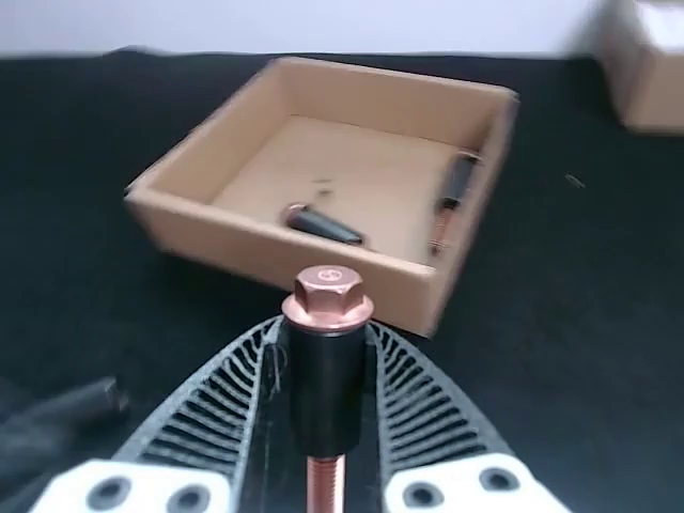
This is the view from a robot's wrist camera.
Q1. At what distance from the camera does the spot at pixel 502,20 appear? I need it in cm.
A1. approximately 39.2 centimetres

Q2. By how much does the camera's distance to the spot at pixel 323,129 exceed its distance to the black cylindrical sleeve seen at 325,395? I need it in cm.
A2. approximately 23.6 centimetres

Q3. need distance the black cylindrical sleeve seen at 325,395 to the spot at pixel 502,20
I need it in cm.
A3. approximately 37.4 centimetres

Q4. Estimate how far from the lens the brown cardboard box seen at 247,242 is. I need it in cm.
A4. approximately 23.0 centimetres

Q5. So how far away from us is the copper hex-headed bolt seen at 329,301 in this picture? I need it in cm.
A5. approximately 11.5 centimetres

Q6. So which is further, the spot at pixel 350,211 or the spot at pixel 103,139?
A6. the spot at pixel 103,139

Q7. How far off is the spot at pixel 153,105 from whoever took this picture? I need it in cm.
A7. approximately 43.5 centimetres

